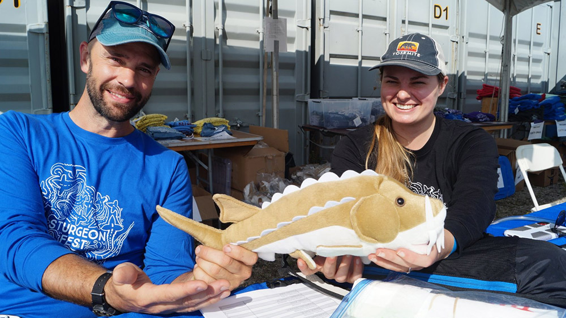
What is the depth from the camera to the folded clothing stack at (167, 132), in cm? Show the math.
Edges: (146, 133), (181, 132)
Real span parallel to the image plane: about 31.1 cm
Span in the image = sqrt((181 - 146)^2 + (133 - 132)^2) = 35 px
Focal length: about 390 px
Depth = focal length * real span / span in the image = 390 * 31.1 / 35 = 346.5 cm
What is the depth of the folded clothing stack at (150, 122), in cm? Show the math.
Edges: (134, 126), (167, 116)
Real span parallel to the image plane: about 31.9 cm
Span in the image = sqrt((167 - 134)^2 + (126 - 116)^2) = 34 px
Depth = focal length * real span / span in the image = 390 * 31.9 / 34 = 365.9 cm
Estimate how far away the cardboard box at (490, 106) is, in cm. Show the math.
Edges: (496, 97), (496, 116)
Real span parallel to the image plane: about 31.8 cm
Span in the image = 116 - 97 = 19 px
Depth = focal length * real span / span in the image = 390 * 31.8 / 19 = 652.7 cm
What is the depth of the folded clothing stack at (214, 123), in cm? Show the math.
Edges: (194, 127), (229, 122)
Real span parallel to the image plane: about 36.2 cm
Span in the image = sqrt((229 - 194)^2 + (127 - 122)^2) = 35 px
Depth = focal length * real span / span in the image = 390 * 36.2 / 35 = 403.4 cm
